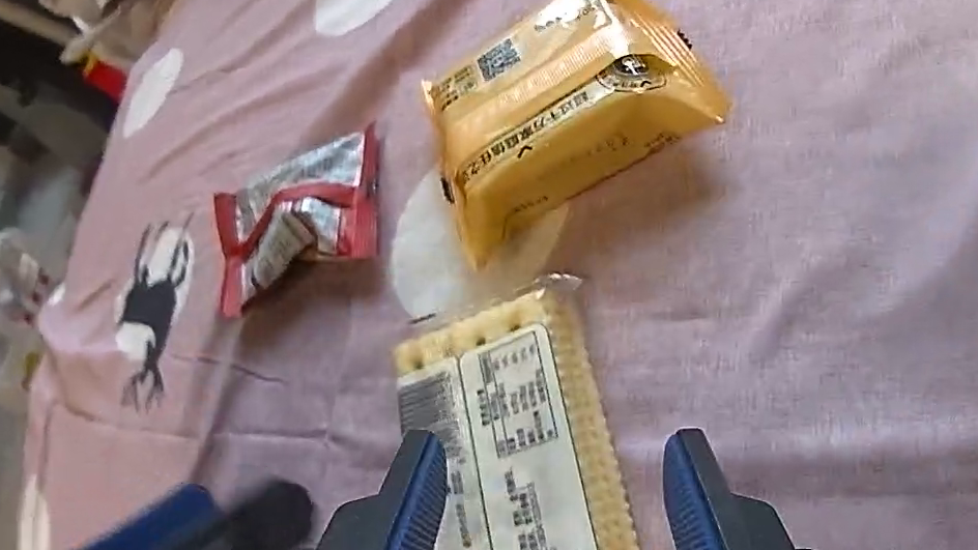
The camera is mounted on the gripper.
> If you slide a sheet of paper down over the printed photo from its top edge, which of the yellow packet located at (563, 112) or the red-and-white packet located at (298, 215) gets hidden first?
The yellow packet
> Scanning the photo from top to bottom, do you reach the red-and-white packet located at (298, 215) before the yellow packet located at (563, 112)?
No
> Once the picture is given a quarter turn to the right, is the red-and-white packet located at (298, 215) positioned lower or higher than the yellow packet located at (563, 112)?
Higher
